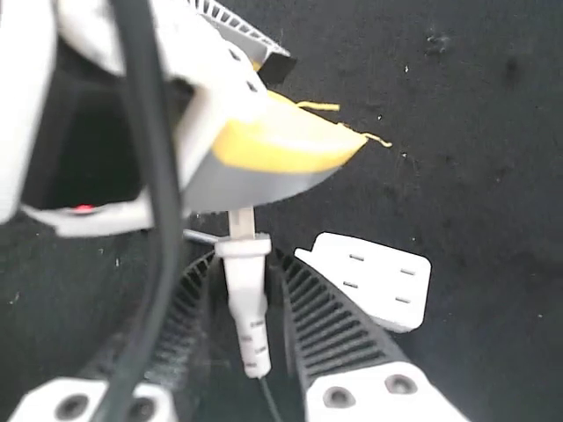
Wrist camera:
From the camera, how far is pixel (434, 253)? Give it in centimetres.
The camera is 19.0 centimetres from pixel (434, 253).
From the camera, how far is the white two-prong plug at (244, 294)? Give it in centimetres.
The camera is 11.7 centimetres from the white two-prong plug at (244, 294).
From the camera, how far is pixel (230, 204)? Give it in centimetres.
The camera is 8.3 centimetres from pixel (230, 204).
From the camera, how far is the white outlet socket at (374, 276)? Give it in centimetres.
The camera is 16.1 centimetres from the white outlet socket at (374, 276).
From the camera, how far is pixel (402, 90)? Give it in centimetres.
The camera is 23.3 centimetres from pixel (402, 90).
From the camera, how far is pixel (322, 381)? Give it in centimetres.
The camera is 7.7 centimetres from pixel (322, 381).
